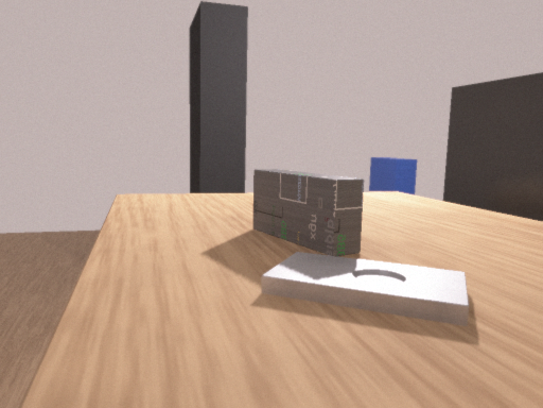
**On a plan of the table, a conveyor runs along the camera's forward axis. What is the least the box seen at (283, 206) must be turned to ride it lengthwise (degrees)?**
33 degrees

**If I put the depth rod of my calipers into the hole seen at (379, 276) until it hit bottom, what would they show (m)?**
0.004 metres

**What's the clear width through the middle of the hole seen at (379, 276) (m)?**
0.036 metres

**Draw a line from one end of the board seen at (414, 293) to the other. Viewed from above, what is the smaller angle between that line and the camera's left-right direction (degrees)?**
22 degrees

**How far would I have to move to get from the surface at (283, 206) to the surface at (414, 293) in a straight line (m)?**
0.207 metres

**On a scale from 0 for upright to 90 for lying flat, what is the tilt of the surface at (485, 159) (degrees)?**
0 degrees

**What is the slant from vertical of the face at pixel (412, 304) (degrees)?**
0 degrees

